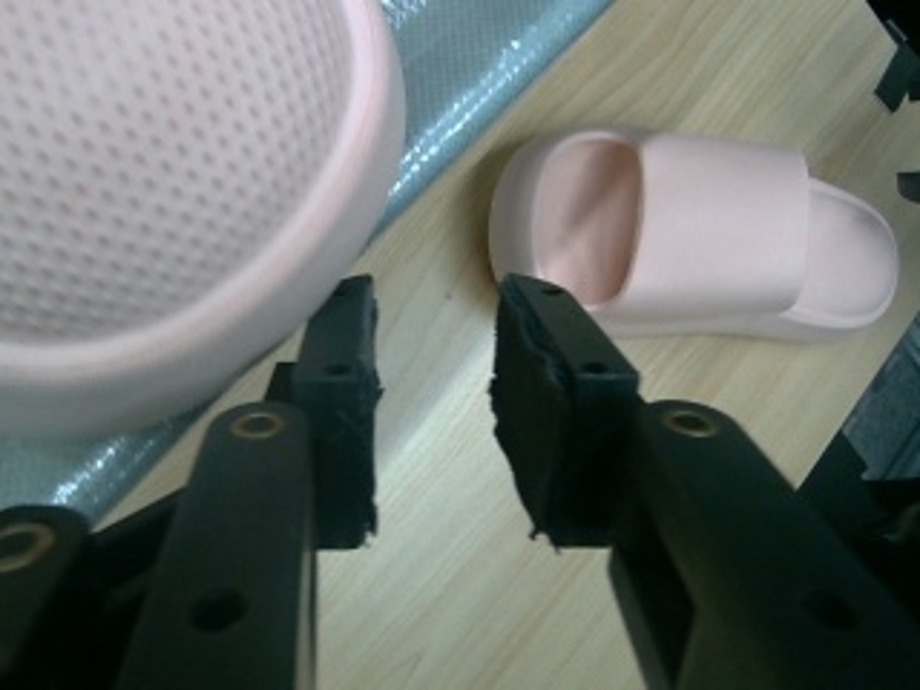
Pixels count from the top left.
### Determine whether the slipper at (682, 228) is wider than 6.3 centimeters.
yep

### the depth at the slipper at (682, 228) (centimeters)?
27.2 centimeters

